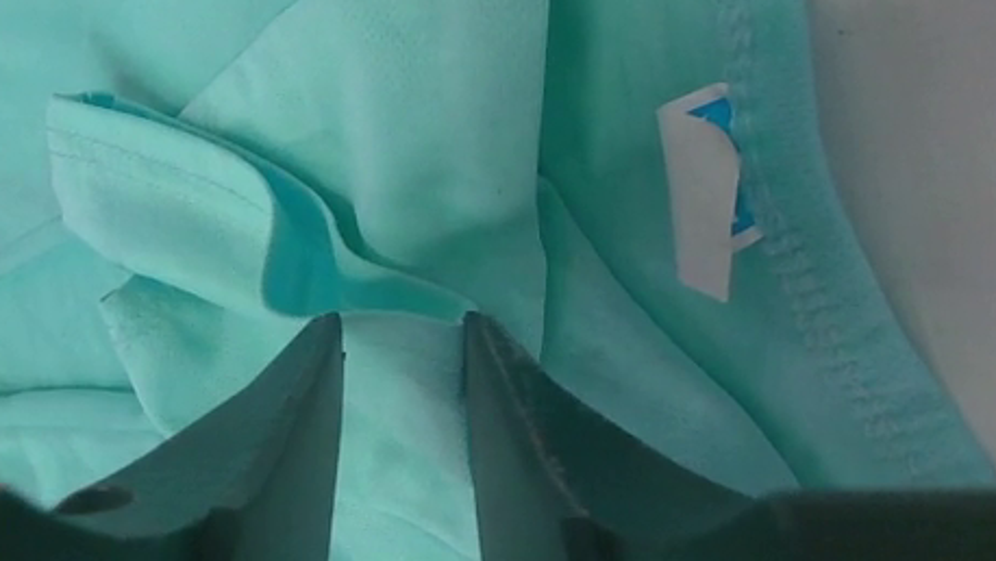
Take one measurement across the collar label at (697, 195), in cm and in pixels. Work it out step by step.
True size ≈ 1.1 cm
Edges: (669, 199), (741, 189)
Size in pixels = √((741 − 669)² + (199 − 189)²) = 73 px
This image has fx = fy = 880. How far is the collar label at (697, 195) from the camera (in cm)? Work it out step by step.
Distance from the camera = focal length × true size / size in pixels = 880 × 1.1 / 73 = 13.3 cm
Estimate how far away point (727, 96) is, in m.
0.128
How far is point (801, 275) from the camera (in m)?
0.131
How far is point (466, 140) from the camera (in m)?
0.152
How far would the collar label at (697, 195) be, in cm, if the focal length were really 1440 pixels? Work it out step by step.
Distance from the camera = focal length × true size / size in pixels = 1440 × 1.1 / 73 = 21.7 cm
